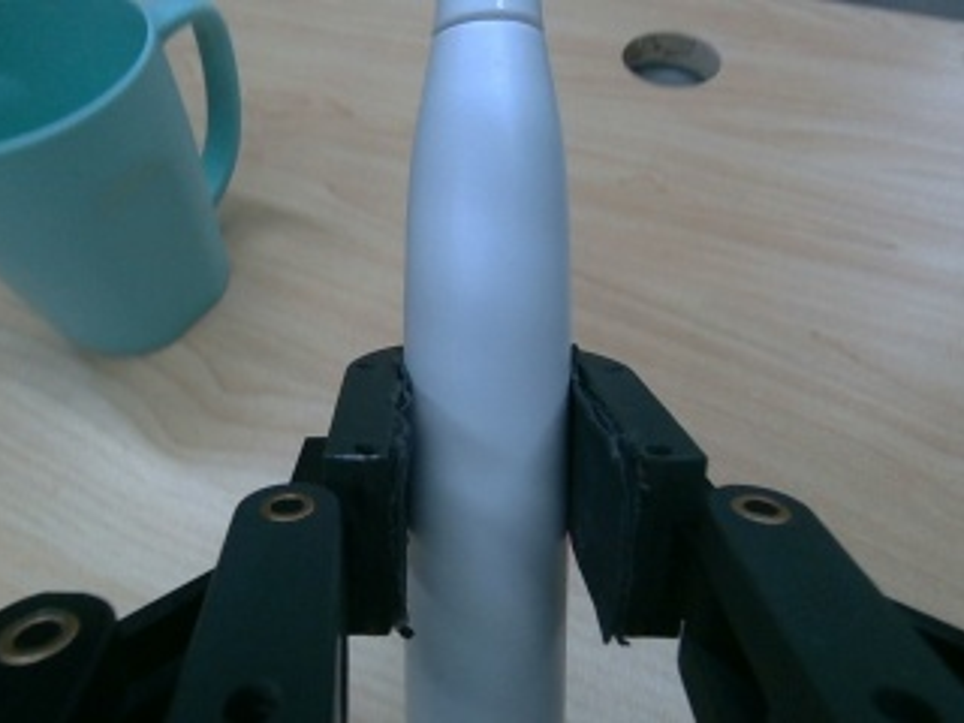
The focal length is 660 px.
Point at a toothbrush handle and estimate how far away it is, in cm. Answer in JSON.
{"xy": [483, 375], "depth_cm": 8.9}
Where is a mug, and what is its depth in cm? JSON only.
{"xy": [64, 182], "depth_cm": 18.0}
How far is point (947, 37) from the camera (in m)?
0.339
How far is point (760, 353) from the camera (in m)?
0.237
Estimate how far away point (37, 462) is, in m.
0.227
